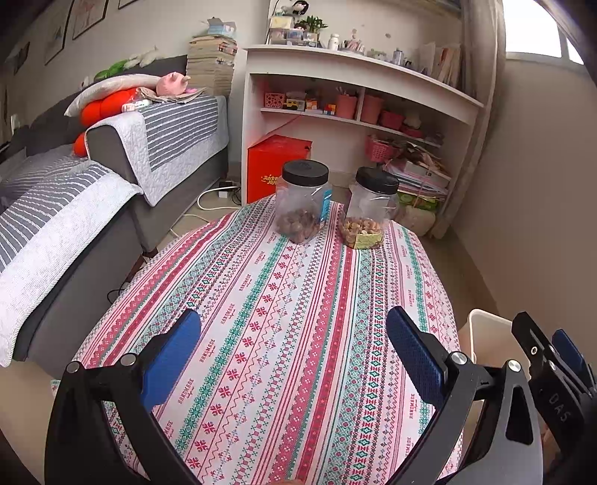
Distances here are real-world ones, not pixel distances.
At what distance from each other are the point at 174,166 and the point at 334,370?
0.840 meters

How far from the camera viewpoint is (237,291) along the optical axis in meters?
0.388

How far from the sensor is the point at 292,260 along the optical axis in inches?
18.34

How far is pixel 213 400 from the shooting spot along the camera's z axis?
239 millimetres

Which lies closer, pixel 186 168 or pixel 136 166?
pixel 136 166

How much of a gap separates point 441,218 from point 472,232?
0.573 feet

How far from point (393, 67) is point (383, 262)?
68.7cm

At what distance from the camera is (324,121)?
114.9 cm

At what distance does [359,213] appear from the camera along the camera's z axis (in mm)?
463

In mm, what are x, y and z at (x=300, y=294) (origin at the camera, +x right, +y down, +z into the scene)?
(11, 85, 400)

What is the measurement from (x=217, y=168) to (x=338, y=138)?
0.710 meters

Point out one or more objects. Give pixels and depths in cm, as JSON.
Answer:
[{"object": "patterned tablecloth", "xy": [299, 317], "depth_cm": 36.1}]

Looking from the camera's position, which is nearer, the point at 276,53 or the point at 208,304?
the point at 208,304

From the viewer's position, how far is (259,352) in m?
0.307

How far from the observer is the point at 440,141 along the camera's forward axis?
94.6 centimetres

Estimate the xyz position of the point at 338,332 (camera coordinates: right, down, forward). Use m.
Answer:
(0.071, 0.136, 0.345)

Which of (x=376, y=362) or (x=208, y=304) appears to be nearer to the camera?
(x=376, y=362)

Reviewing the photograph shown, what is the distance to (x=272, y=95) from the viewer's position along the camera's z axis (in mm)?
976
